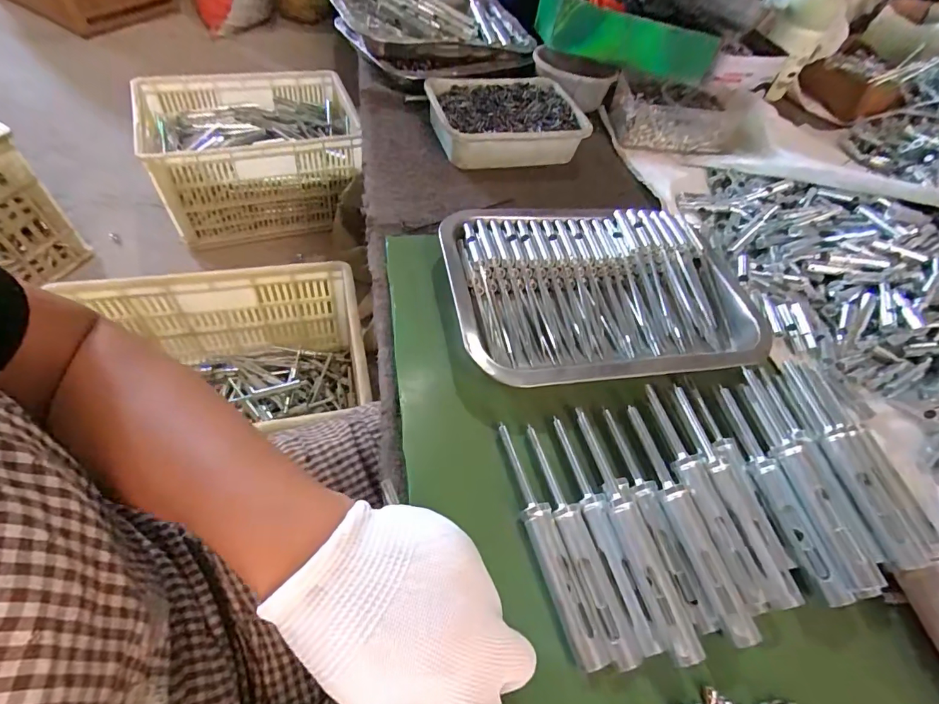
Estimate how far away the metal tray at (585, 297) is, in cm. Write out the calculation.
Endpoints: (455, 310), (759, 312)
Real size ~ 26.4 cm
Apparent size = sqrt((759 - 455)**2 + (312 - 310)**2) = 304 px
Focal length ~ 450 px
Distance = focal length * real size / apparent size = 450 * 26.4 / 304 = 39.1 cm
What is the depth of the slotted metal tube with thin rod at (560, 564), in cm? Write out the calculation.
Endpoints: (500, 424), (598, 670)
Real size ~ 16.5 cm
Apparent size = sqrt((598 - 500)**2 + (670 - 424)**2) = 265 px
Distance = focal length * real size / apparent size = 450 * 16.5 / 265 = 28.0 cm
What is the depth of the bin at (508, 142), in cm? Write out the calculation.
Endpoints: (432, 126), (592, 125)
Real size ~ 19.0 cm
Apparent size = sqrt((592 - 432)**2 + (126 - 125)**2) = 160 px
Distance = focal length * real size / apparent size = 450 * 19.0 / 160 = 53.4 cm
